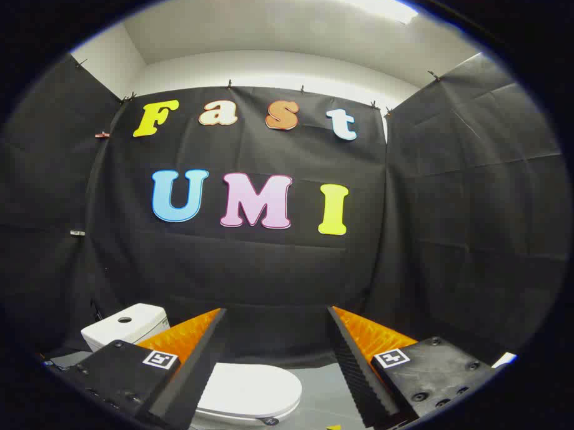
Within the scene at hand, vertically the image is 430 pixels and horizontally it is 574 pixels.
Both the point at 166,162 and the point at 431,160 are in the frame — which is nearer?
the point at 431,160

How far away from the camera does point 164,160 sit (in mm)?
933

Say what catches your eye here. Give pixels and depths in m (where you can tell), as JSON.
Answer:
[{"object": "small square black-and-white marker", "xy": [160, 359]}, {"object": "matching marker", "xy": [391, 357]}, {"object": "black cloth wall", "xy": [262, 268], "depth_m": 0.956}, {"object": "white cistern", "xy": [126, 326]}, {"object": "toilet lid", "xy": [250, 389]}]

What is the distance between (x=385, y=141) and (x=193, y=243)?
1368 millimetres

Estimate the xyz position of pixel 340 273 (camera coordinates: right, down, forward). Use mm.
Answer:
(285, 356, 1005)

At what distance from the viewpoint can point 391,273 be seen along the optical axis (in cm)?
93.4

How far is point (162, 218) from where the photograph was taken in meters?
0.90

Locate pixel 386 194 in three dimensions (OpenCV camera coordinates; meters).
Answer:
(0.593, -0.144, 1.085)

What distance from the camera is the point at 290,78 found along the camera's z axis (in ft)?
3.71

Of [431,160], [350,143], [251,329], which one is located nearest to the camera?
[431,160]

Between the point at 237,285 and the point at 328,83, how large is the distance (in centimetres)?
167.8

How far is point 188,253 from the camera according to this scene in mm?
908

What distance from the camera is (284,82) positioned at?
1118 mm

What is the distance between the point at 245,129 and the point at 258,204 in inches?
20.06

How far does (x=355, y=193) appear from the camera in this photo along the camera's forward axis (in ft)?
3.49

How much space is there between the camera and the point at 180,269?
2.934 ft

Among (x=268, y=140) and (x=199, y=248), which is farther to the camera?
(x=268, y=140)

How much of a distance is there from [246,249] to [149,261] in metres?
0.55
